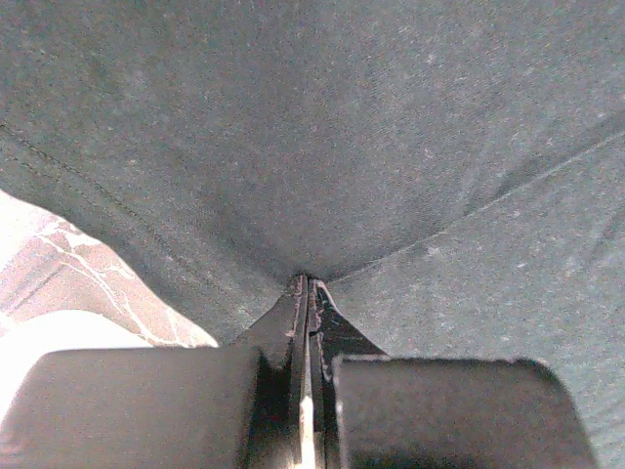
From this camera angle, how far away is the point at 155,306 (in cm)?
17.0

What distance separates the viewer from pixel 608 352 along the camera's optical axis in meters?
0.162

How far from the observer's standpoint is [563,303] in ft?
0.479

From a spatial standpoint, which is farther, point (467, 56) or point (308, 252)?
point (308, 252)

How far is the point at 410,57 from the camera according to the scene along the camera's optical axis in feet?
0.319

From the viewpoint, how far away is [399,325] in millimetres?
163

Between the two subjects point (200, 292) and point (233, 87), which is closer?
point (233, 87)

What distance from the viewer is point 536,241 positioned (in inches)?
5.08

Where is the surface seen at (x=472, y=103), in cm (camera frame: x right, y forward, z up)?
(4.3, 10.3, 3.7)

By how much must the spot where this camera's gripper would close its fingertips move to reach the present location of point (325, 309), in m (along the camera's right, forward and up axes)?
(0.005, -0.040, -0.001)

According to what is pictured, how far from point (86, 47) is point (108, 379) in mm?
103

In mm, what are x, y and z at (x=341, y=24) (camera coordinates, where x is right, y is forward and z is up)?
(7, 94, 53)

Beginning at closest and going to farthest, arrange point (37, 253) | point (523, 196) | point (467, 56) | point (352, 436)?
1. point (352, 436)
2. point (467, 56)
3. point (523, 196)
4. point (37, 253)

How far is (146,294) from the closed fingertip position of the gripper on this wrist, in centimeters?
7.3

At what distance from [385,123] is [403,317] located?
8.5 cm

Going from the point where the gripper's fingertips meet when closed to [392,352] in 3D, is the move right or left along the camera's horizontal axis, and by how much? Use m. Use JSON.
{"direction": "right", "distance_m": 0.038}

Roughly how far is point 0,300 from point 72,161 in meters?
0.101

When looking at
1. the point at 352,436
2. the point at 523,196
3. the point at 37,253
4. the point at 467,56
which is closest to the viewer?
the point at 352,436

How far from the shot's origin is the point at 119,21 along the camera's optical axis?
9.7 cm

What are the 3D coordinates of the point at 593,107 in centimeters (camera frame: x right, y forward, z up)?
(7.5, 10.1, 3.5)

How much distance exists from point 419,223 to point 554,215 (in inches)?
1.69

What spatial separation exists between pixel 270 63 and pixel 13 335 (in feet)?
0.644

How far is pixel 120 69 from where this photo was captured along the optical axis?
103 mm

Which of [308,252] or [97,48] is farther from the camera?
[308,252]

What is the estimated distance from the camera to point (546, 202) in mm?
119

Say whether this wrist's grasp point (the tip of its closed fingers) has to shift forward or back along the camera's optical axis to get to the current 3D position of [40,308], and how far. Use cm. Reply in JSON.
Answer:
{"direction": "forward", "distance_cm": 2.8}

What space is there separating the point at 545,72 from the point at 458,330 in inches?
4.12
